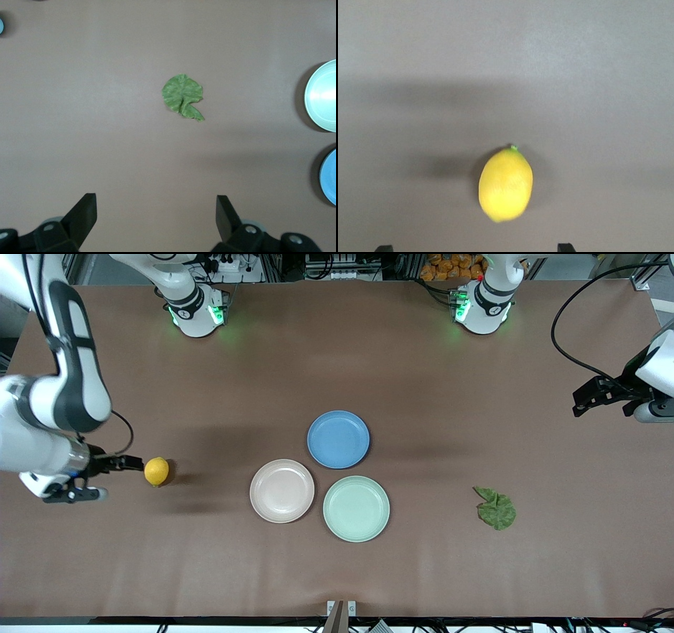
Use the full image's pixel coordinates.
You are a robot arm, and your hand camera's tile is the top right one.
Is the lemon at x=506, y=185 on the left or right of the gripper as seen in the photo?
Right.

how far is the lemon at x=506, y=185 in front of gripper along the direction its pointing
4.6 in.

